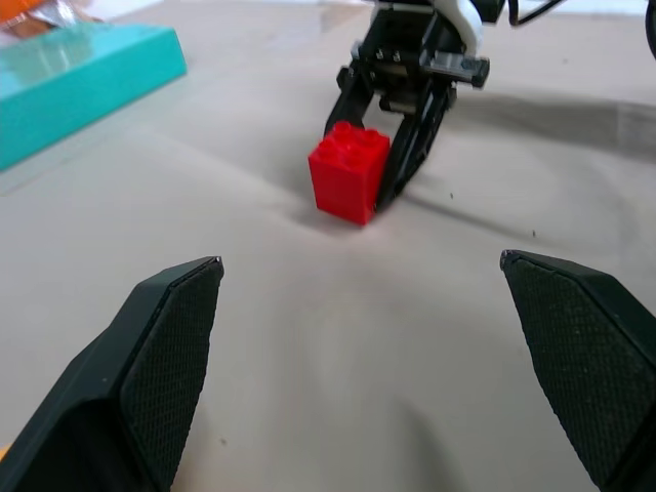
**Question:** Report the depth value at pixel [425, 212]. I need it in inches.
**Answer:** It's roughly 8.8 in from the lens.

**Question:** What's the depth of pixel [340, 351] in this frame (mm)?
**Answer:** That's 164 mm.

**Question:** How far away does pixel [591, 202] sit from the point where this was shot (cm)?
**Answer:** About 21.7 cm from the camera.

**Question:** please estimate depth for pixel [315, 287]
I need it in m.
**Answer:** Somewhere near 0.192 m.

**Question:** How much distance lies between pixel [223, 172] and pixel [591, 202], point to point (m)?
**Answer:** roughly 0.225 m

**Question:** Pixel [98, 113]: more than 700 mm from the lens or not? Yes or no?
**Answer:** No

